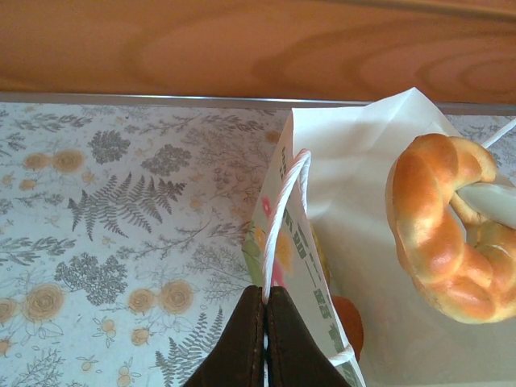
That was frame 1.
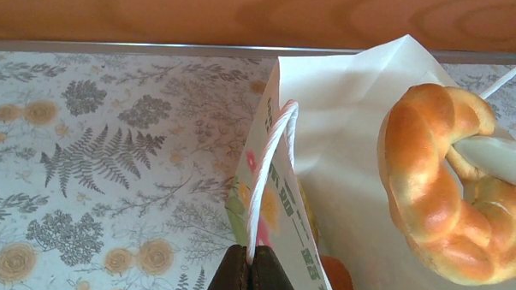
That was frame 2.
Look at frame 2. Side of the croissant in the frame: right.
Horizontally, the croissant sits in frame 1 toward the right.
